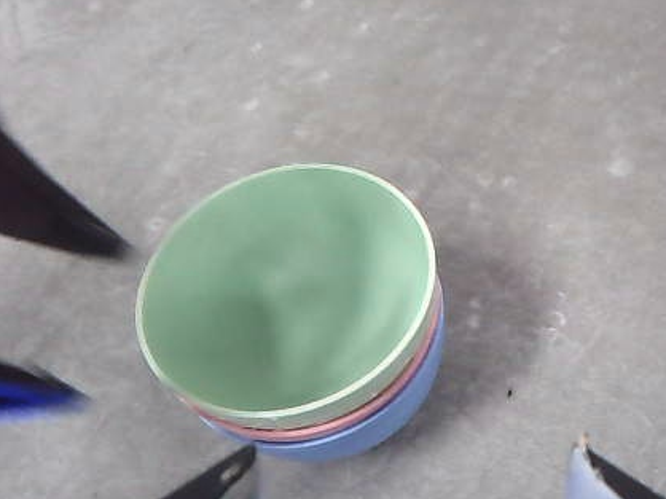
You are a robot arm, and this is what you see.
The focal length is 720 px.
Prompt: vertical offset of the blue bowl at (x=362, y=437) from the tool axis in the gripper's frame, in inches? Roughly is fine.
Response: Down 4in.

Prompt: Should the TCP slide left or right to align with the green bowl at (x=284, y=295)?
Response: Left.

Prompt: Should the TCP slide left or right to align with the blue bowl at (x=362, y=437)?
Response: Left.

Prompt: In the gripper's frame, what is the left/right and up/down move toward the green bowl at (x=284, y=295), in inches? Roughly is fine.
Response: Left 3in / down 3in.

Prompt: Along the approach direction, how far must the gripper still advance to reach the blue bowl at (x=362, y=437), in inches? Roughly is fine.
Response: Approximately 8in.

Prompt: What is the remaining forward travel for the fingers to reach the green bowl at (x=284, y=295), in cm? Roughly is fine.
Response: Approximately 31cm.

